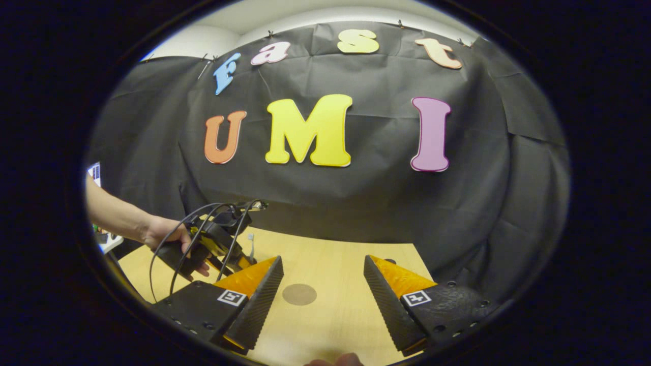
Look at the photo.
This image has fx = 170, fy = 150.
**i need the depth for the spot at pixel (422, 100)
Measure in cm. Return JSON.**
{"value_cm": 43.7}

**Estimate how far from the lens the spot at pixel (298, 290) is. Measure in cm. Return JSON.**
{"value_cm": 35.9}

**Depth estimate for the spot at pixel (351, 113), please. Measure in cm. Return JSON.**
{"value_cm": 54.4}

**distance camera the spot at pixel (273, 76)
Measure in cm. Return JSON.**
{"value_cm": 58.4}

**From this vantage point, how far off is the spot at pixel (213, 188) (cm)? Return JSON.**
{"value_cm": 77.0}

